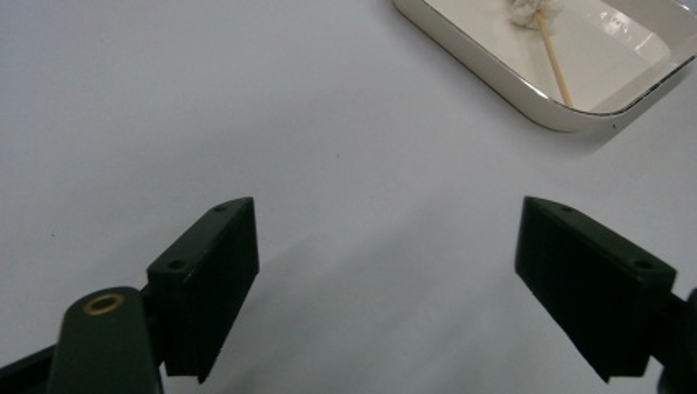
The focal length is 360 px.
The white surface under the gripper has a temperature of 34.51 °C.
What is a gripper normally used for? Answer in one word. Grasping
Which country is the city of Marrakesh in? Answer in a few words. It is in Morocco.
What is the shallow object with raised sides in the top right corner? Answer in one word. Tray
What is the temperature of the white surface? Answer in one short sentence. The white surface is at 34.51 °C.
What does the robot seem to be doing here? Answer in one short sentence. The open gripper is held over a bare white surface, but it isn't clear what task it is doing.
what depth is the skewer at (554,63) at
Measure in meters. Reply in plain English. I'd estimate 0.194m.
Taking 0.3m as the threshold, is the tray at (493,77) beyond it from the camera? No
